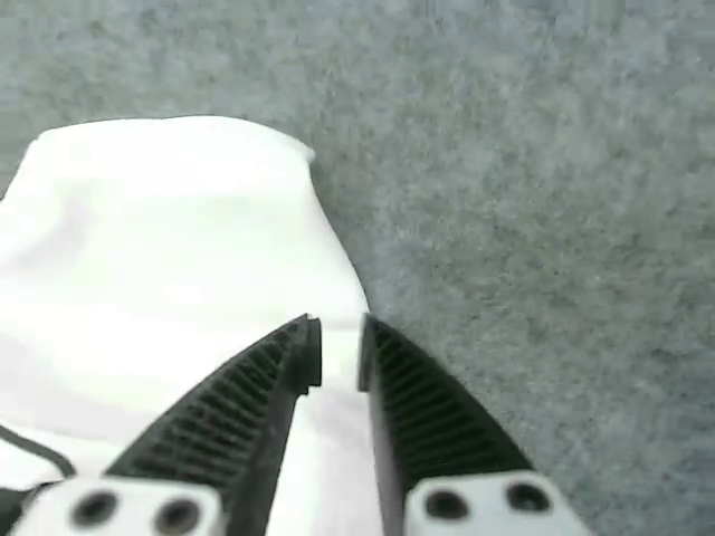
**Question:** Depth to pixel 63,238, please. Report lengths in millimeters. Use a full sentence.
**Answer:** The distance from the camera to pixel 63,238 is 163 millimeters.

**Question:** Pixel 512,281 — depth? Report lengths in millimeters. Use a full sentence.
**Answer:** In this image, the depth of pixel 512,281 is roughly 162 millimeters.

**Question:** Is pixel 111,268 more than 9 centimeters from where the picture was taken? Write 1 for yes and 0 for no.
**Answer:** 1

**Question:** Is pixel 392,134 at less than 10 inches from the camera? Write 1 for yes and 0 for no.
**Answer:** 1

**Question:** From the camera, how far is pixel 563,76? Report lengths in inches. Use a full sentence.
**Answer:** The distance between the lens and pixel 563,76 is 6 inches.

